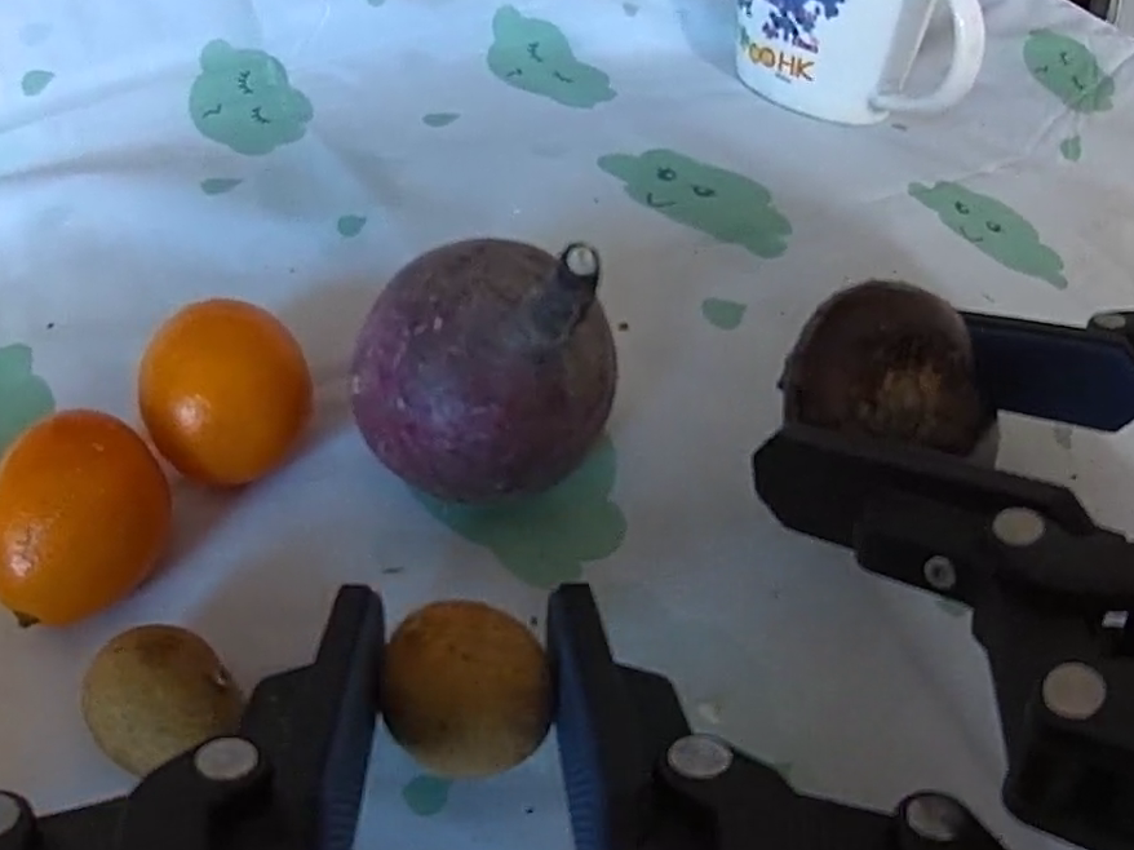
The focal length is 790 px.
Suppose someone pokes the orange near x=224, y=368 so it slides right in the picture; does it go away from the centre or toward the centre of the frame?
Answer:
toward the centre
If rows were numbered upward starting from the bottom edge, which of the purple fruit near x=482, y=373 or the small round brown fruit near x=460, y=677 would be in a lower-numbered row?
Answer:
the small round brown fruit
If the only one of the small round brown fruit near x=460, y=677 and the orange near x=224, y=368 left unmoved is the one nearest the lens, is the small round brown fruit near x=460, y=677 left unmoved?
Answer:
yes
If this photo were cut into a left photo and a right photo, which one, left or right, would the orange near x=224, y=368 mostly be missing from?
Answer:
right
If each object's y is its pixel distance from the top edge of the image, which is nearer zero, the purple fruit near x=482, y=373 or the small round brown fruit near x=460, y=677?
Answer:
the purple fruit
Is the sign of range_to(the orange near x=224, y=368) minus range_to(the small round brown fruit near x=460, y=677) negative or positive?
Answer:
positive
